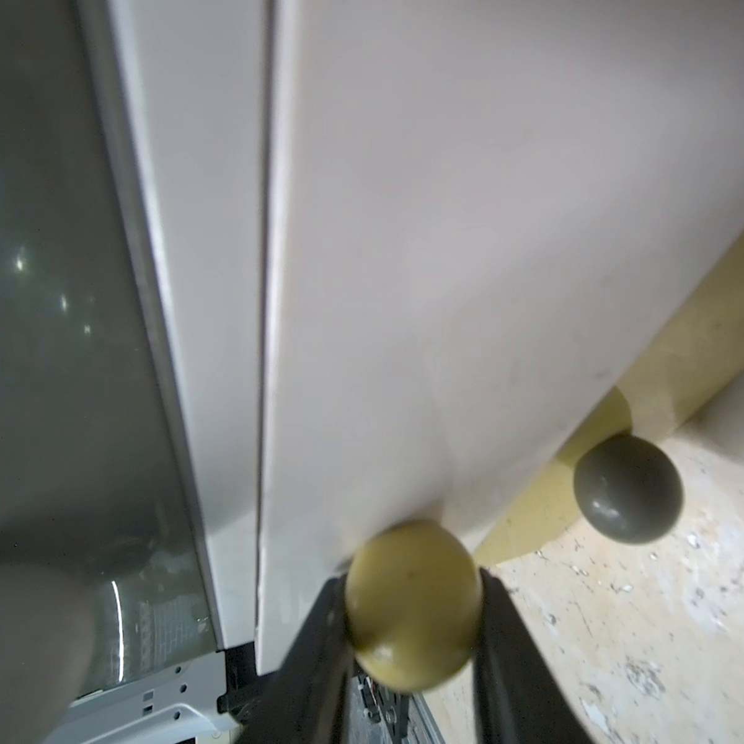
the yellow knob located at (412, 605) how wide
2.6 cm
